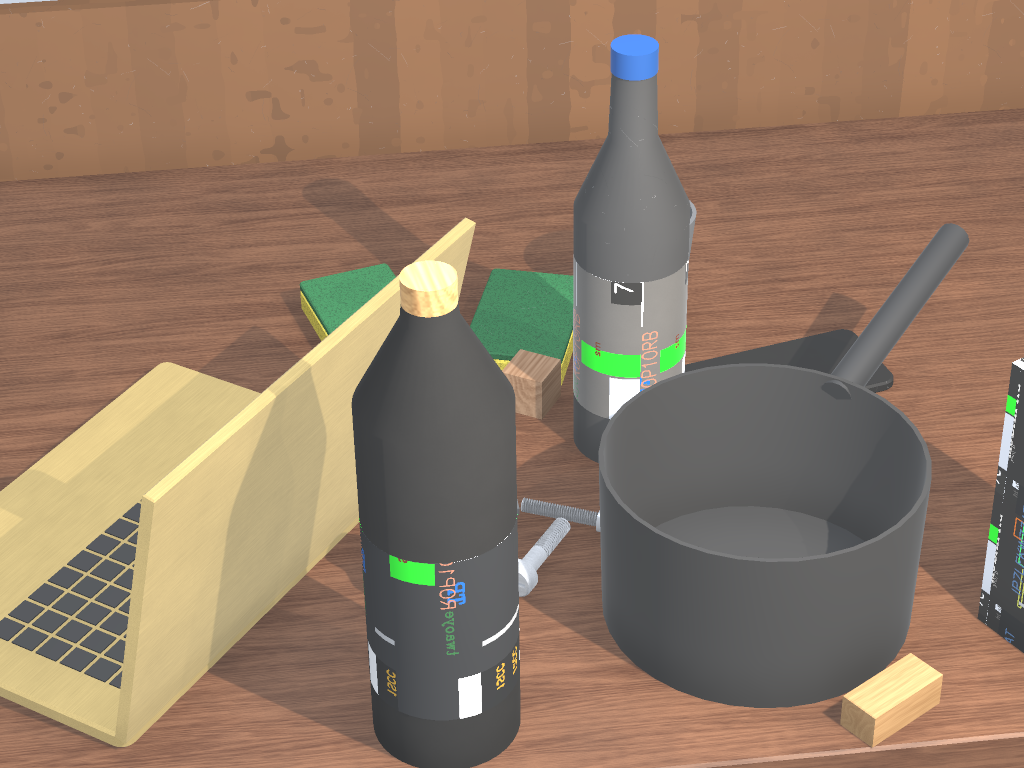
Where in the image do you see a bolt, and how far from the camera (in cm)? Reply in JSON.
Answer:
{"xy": [561, 512], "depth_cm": 149.1}

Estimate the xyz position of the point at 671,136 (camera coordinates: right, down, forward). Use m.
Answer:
(0.136, -0.212, 1.932)

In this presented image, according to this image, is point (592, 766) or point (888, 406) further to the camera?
point (888, 406)

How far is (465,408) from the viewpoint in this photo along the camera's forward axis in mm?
1179

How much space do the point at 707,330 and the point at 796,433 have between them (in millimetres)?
235

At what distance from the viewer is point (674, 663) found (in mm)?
1353

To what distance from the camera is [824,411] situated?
1.45m

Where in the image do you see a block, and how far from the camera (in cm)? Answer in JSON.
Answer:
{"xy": [534, 382], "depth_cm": 158.0}

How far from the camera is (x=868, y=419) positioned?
4.677 feet

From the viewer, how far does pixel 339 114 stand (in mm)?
1888

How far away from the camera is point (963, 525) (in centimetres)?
149.0

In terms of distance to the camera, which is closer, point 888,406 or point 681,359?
point 888,406

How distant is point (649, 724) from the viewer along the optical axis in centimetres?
134.0

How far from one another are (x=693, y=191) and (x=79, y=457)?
1.903 feet

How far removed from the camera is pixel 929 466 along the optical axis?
1.35m

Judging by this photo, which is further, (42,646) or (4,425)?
(4,425)

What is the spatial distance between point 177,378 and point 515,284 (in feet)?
0.86

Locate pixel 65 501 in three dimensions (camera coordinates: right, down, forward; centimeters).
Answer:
(-29.7, 7.8, 150.6)

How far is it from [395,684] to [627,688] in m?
0.16
